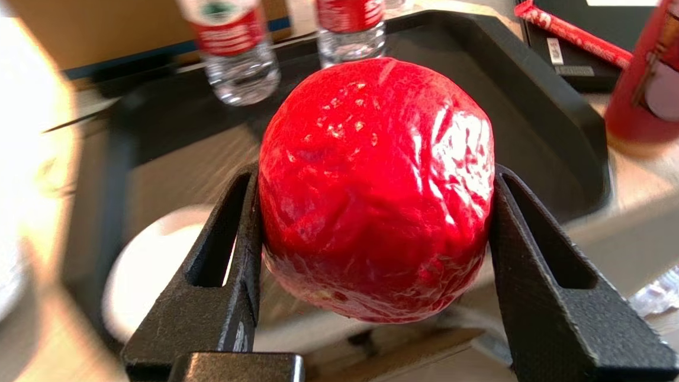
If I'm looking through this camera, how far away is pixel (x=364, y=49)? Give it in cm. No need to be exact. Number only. 39
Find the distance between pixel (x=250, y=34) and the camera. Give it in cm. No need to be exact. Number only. 35
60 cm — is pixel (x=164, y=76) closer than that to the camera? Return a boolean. True
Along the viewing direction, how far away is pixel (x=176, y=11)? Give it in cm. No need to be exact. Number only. 43
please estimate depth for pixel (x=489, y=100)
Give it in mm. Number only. 384
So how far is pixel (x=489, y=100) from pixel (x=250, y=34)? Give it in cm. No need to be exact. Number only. 24
